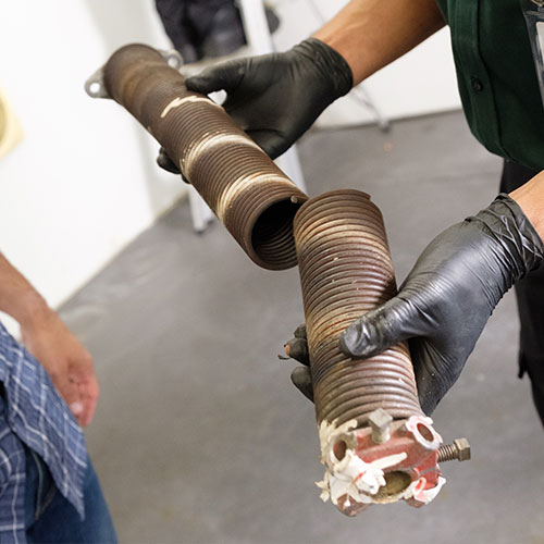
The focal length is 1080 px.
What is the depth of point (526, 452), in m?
1.312
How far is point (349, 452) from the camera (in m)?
0.640
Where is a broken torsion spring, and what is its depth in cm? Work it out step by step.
Position in the image: (360, 388)
Opposite edges: (328, 193), (386, 502)
Size in the image = sqrt((386 - 328)**2 + (502 - 193)**2) = 314 px
Real size ~ 19.8 cm
Depth = focal length * real size / size in the image = 1080 * 19.8 / 314 = 68.1 cm
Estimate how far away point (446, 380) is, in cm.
72.8
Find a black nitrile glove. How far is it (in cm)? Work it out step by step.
Position in the image: (279, 90)
Opposite edges: (159, 162), (350, 75)
Size in the image = sqrt((350 - 159)**2 + (162 - 75)**2) = 210 px
Real size ~ 19.0 cm
Depth = focal length * real size / size in the image = 1080 * 19.0 / 210 = 97.7 cm
